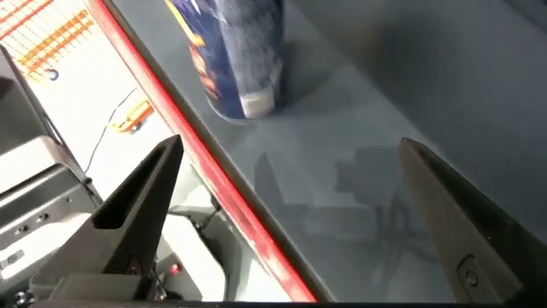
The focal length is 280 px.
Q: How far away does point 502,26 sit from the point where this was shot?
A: 0.263 m
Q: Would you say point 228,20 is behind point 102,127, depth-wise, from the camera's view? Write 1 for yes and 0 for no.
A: 0
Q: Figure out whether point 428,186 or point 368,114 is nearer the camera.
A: Point 428,186
